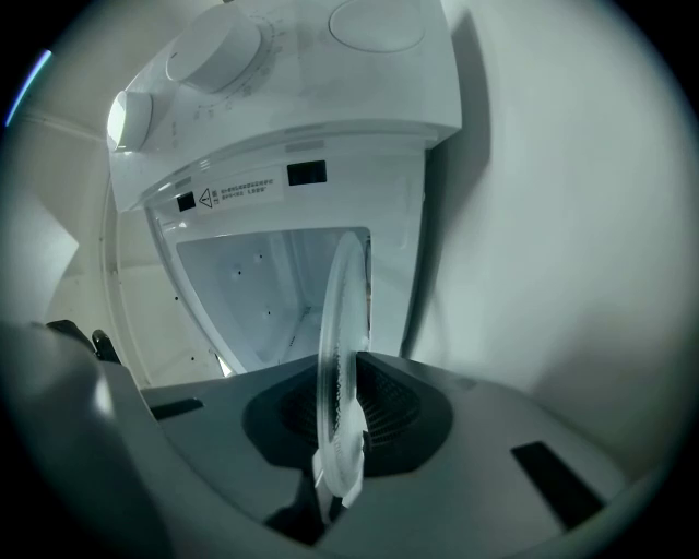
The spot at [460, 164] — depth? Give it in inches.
Maybe 2.7 in.
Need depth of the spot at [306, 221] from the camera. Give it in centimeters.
Roughly 9.1 cm from the viewpoint.
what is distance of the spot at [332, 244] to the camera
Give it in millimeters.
Close to 353 mm.
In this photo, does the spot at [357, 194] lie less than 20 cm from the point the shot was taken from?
Yep.
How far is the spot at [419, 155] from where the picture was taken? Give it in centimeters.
Maybe 7.1 cm.
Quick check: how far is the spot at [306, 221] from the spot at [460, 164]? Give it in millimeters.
roughly 91 mm
